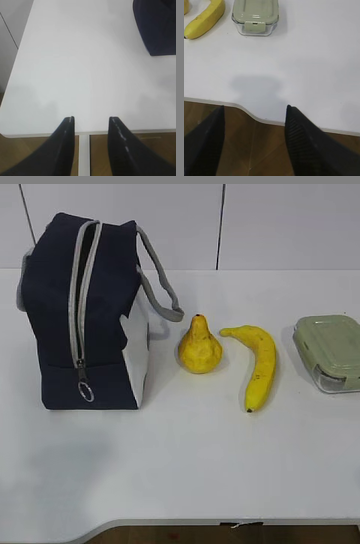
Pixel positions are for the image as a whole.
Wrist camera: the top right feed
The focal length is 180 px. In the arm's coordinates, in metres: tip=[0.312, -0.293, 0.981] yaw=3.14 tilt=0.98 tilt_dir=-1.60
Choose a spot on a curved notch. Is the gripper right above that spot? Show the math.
Curved notch: pixel (248, 112)
Going straight down, the gripper lands at: (248, 162)
Offset right in the picture: about 0.000 m
Offset up in the picture: about 0.087 m
Picture right, in the arm's axes = (cos(yaw), sin(yaw)) = (cos(3.14), sin(3.14)) = (-1.000, 0.002)
Picture up, in the arm's axes = (-sin(yaw), cos(yaw)) = (-0.002, -1.000)
Move = offset right * picture right + offset up * picture up = 0.000 * (-1.000, 0.002) + 0.087 * (-0.002, -1.000) = (0.000, -0.087) m
Goal = tip + move = (0.312, -0.293) + (0.000, -0.087) = (0.312, -0.380) m
Distance to move = sqrt(0.000^2 + (-0.087)^2) = 0.087 m
Lined up (within 0.02 m)? 0.087 >= 0.02, so no
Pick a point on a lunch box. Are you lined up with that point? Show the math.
Lunch box: pixel (255, 16)
Going straight down, the gripper lands at: (248, 162)
Offset right in the picture: about 0.014 m
Offset up in the picture: about 0.284 m
Picture right, in the arm's axes = (cos(yaw), sin(yaw)) = (cos(3.14), sin(3.14)) = (-1.000, 0.002)
Picture up, in the arm's axes = (-sin(yaw), cos(yaw)) = (-0.002, -1.000)
Move = offset right * picture right + offset up * picture up = 0.014 * (-1.000, 0.002) + 0.284 * (-0.002, -1.000) = (-0.015, -0.284) m
Goal = tip + move = (0.312, -0.293) + (-0.015, -0.284) = (0.297, -0.577) m
Distance to move = sqrt((-0.015)^2 + (-0.284)^2) = 0.284 m
Lined up (within 0.02 m)? 0.284 >= 0.02, so no
